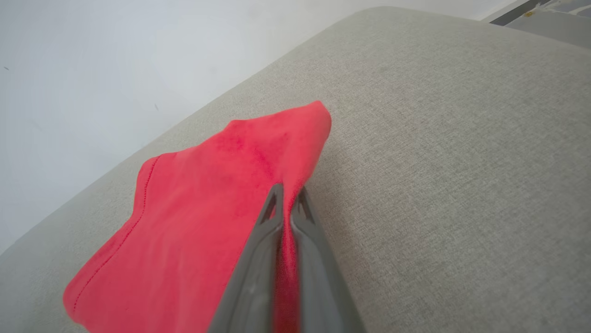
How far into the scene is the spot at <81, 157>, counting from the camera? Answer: Approximately 0.612 metres.
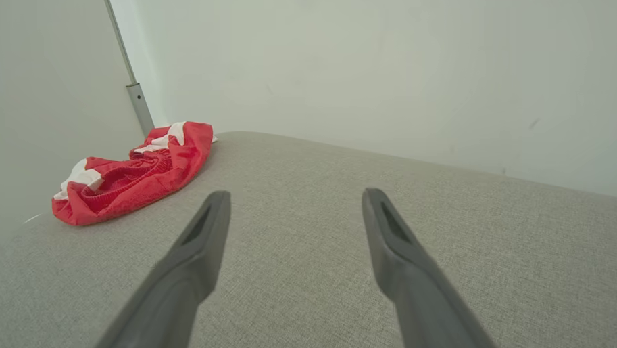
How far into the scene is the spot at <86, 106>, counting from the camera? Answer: Approximately 0.979 metres.
